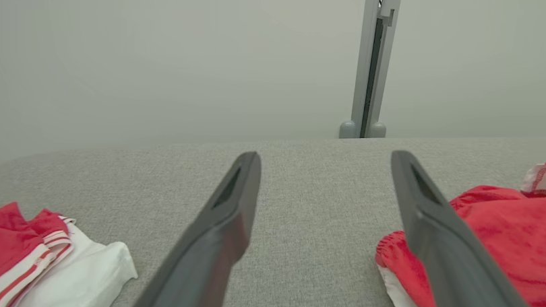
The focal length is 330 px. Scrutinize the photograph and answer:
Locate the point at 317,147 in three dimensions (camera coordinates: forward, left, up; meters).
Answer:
(0.457, -0.063, 0.009)

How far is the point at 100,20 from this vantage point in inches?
26.34

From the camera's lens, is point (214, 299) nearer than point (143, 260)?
Yes

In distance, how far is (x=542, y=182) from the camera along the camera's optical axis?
0.304 metres

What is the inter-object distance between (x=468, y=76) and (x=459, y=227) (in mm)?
801

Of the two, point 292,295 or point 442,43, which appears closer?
point 292,295

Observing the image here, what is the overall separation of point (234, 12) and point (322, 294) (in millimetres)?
576

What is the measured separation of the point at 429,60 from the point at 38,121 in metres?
0.861

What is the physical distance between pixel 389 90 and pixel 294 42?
0.820 feet

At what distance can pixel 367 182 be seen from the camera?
363 millimetres

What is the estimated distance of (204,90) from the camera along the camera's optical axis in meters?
0.748

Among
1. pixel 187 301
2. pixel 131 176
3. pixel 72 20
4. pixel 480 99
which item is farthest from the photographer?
pixel 480 99

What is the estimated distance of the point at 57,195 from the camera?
37.4 centimetres

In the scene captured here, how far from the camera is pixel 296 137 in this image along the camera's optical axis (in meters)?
0.813

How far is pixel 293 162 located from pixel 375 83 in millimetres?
429

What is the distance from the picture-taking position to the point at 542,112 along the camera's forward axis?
76.4cm

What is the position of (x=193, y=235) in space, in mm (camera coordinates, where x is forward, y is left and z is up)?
(79, 17, -18)

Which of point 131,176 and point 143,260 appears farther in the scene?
point 131,176

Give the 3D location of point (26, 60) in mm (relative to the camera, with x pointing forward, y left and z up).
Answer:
(707, 472, 182)

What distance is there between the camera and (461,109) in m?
0.765

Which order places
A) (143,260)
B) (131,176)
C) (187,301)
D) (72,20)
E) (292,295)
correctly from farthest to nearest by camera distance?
(72,20)
(131,176)
(143,260)
(292,295)
(187,301)

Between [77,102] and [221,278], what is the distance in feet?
2.611

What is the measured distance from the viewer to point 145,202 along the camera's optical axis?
352 mm
